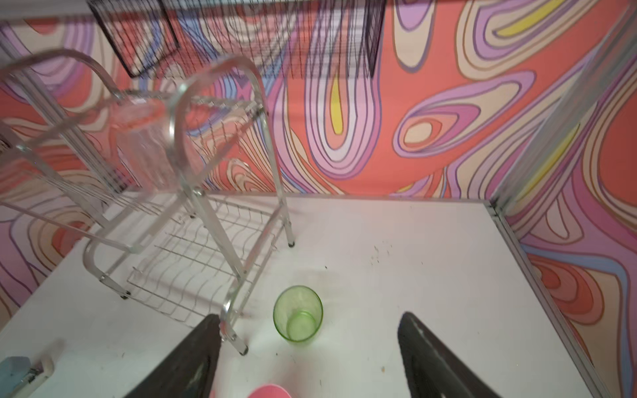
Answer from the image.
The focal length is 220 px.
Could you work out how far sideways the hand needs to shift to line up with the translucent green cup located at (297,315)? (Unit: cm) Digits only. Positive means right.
-1.3
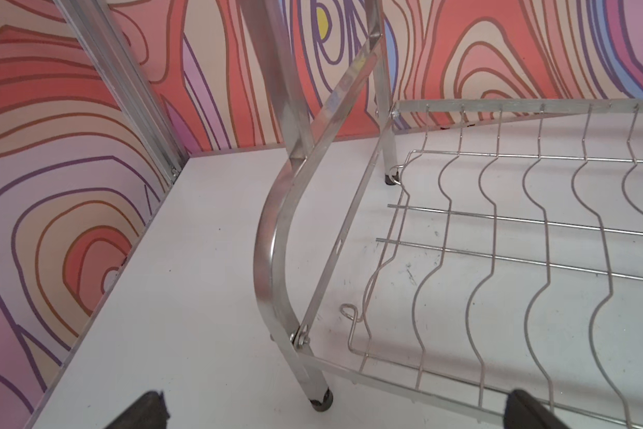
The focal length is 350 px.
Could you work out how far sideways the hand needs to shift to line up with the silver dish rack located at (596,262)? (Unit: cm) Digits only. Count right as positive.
21.4
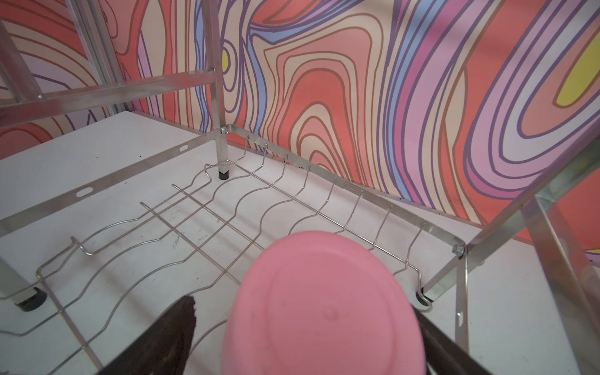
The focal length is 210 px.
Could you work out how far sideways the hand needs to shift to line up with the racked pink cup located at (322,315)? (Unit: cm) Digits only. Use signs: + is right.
1.2
